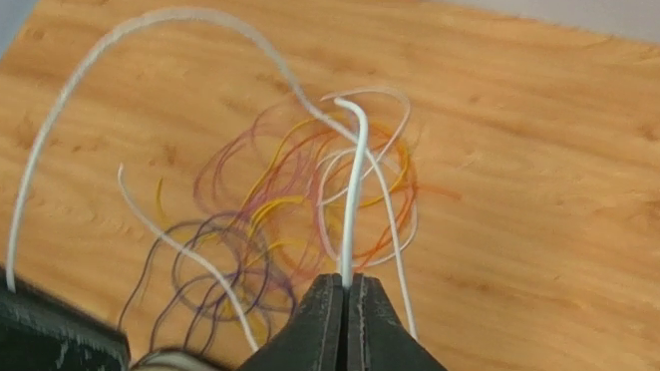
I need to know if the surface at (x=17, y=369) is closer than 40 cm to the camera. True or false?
True
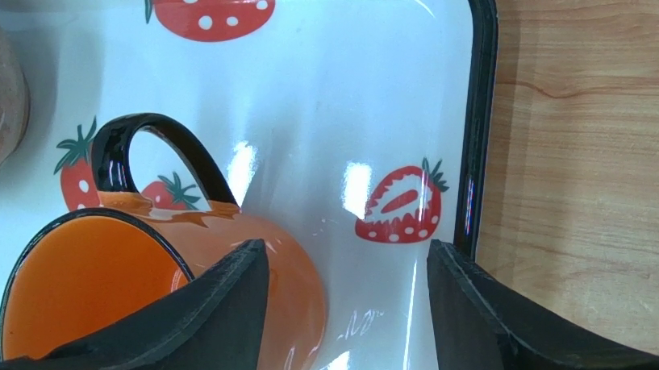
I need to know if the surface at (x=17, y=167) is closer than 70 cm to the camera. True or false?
True
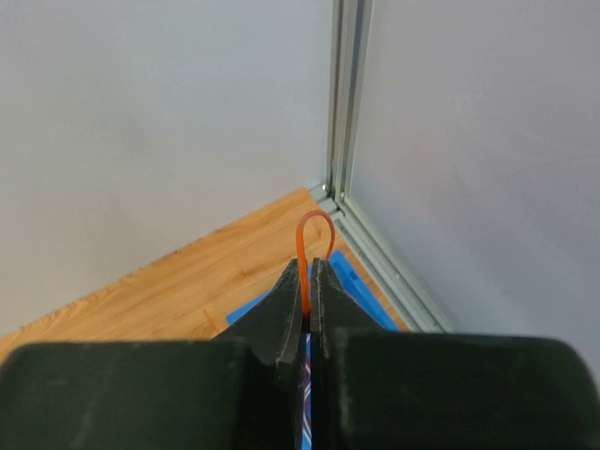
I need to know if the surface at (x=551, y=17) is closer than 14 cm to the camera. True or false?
False
